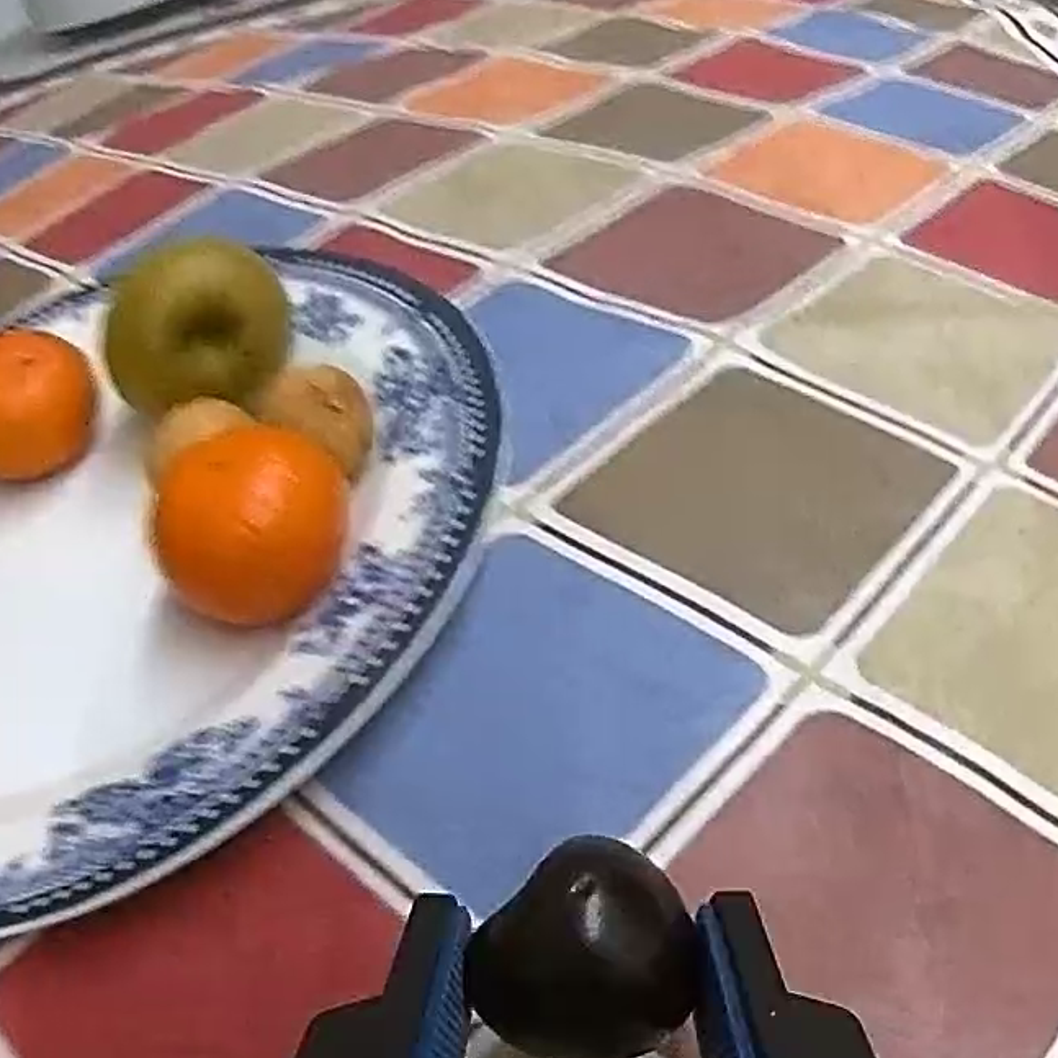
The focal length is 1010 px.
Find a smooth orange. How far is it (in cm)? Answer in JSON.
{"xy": [252, 504], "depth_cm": 17.8}
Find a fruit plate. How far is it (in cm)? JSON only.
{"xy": [116, 733], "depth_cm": 18.3}
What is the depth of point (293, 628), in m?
0.189
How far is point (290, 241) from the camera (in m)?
0.309
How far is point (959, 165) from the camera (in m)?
0.310
